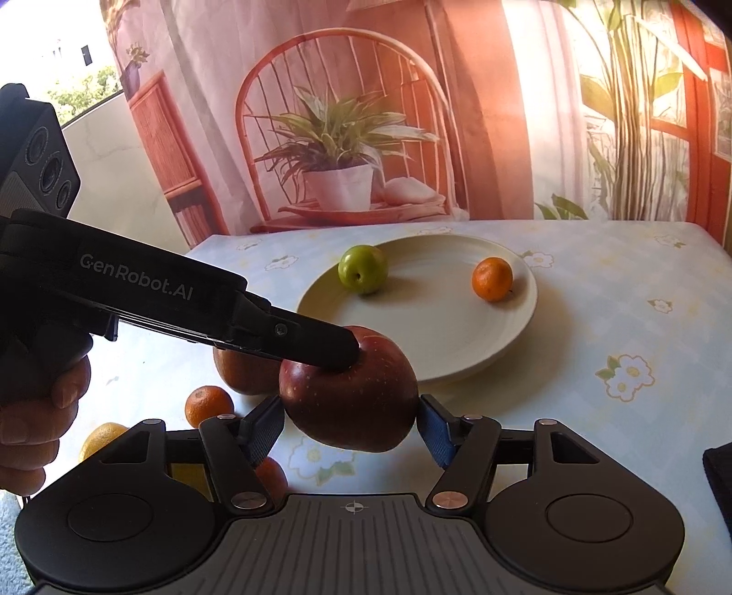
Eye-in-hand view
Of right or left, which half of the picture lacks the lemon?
right
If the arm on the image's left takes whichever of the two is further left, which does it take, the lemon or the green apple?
the lemon
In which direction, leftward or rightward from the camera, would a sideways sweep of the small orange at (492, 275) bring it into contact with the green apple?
leftward
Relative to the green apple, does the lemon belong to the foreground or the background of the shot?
the foreground
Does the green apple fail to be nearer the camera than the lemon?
yes
